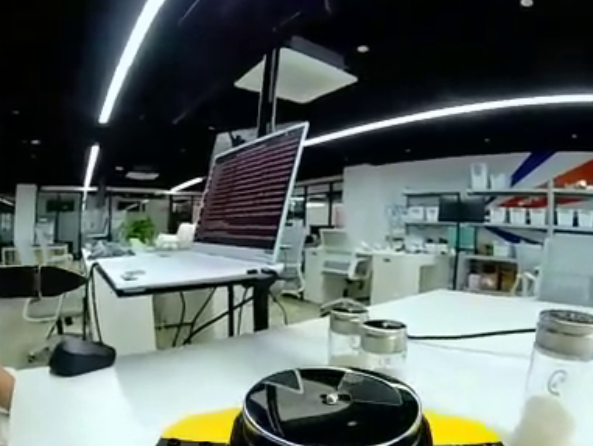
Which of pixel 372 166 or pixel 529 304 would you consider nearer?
pixel 529 304

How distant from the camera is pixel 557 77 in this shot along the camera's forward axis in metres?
2.433

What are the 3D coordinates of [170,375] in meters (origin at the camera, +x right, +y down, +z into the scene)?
(-0.162, 0.181, 0.355)

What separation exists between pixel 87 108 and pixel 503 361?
484.6 cm

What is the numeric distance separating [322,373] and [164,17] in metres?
2.990

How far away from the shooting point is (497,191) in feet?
14.575

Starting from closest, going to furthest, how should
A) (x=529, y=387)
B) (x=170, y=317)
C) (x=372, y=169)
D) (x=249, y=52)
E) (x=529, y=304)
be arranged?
1. (x=529, y=387)
2. (x=249, y=52)
3. (x=529, y=304)
4. (x=170, y=317)
5. (x=372, y=169)

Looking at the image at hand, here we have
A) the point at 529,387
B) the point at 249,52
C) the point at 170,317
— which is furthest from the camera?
the point at 170,317

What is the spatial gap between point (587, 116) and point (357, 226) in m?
4.139

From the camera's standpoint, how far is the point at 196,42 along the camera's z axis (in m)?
0.715

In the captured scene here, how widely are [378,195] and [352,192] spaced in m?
0.468

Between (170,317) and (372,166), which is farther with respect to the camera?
(372,166)

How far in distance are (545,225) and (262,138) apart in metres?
4.851

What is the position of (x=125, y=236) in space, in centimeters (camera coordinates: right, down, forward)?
(-163.3, 7.9, 282.7)

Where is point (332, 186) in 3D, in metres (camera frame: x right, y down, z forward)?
(0.615, -0.645, 5.707)

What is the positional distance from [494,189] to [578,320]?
5263 millimetres

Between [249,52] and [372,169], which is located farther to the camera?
[372,169]

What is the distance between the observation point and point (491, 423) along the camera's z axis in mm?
227

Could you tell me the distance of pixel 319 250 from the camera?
13.454 ft

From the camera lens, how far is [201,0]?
710mm

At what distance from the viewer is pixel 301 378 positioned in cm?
10.4

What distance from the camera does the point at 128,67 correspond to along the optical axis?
2.633 meters

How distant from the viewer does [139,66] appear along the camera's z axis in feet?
9.512
